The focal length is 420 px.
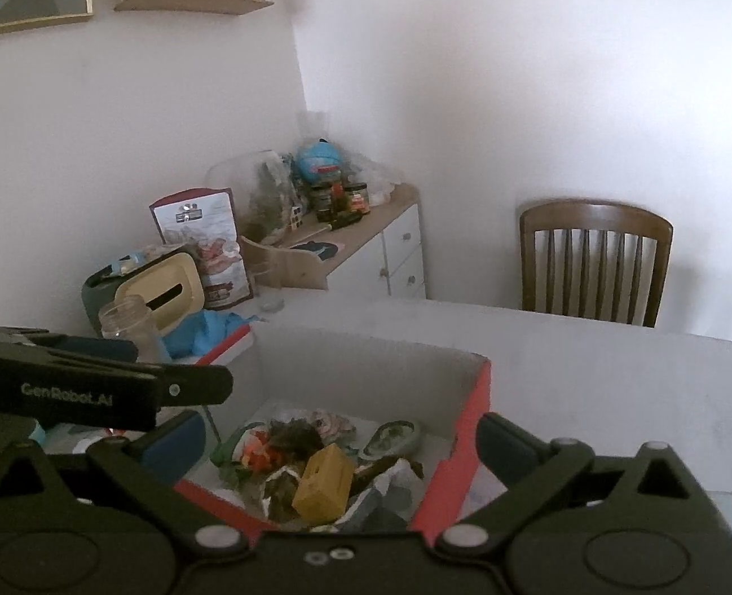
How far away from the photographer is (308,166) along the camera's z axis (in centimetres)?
119.1

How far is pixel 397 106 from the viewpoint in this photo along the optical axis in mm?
1158

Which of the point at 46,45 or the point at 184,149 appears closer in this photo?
the point at 46,45

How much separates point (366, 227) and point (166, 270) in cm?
52.4

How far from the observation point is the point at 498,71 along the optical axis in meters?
0.994

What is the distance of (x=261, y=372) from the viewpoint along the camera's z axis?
486 mm

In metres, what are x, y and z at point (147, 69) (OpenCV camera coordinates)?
(-0.460, -0.500, 0.719)

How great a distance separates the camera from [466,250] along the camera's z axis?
50.20 inches

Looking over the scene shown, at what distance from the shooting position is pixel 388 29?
1050 mm

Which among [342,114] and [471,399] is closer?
[471,399]

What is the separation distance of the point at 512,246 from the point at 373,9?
824mm

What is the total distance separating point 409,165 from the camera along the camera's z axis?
1.231 m

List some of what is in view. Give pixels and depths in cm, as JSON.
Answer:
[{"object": "yellow carton", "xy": [324, 483], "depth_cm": 29.3}]

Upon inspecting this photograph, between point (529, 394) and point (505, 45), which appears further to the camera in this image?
point (505, 45)

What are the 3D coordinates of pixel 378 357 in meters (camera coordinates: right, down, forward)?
(0.012, 0.058, 0.401)

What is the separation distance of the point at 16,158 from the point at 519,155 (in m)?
1.180

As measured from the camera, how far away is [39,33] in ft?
1.538

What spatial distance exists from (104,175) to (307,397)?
0.600 m
